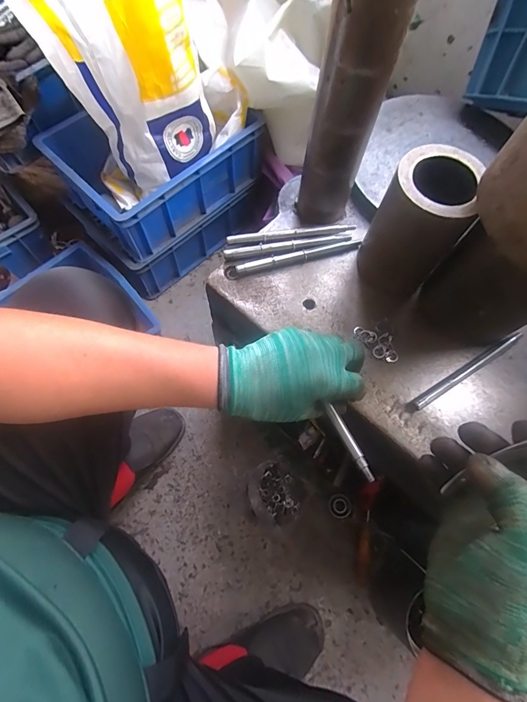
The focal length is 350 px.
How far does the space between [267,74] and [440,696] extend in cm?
84.5

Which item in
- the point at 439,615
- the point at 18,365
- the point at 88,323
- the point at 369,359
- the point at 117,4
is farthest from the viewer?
the point at 117,4

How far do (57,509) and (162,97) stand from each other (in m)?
0.659

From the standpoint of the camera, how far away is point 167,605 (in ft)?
1.312

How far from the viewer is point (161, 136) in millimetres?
678

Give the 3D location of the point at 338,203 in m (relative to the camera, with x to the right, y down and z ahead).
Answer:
(0.094, -0.187, 0.446)

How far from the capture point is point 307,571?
0.706 metres

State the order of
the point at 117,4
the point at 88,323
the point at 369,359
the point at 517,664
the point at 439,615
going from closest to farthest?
the point at 517,664, the point at 439,615, the point at 88,323, the point at 369,359, the point at 117,4

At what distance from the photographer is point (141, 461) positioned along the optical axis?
2.332 ft

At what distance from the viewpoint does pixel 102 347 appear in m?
0.318

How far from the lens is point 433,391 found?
15.21 inches

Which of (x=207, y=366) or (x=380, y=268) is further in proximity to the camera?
(x=380, y=268)

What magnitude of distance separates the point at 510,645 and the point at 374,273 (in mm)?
338

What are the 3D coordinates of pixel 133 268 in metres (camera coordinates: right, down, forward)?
(-0.285, -0.181, 0.774)

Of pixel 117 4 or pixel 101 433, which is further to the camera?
pixel 117 4

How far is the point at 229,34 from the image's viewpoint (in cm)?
71.0

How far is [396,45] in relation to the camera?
28.2 centimetres

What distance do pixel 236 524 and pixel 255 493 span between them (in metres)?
0.096

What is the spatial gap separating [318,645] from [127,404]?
619 mm

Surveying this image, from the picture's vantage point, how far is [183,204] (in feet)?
2.458

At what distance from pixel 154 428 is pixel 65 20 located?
2.276 feet

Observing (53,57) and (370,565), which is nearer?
(53,57)

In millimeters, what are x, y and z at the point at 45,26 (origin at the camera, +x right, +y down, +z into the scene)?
(-328, -489, 532)
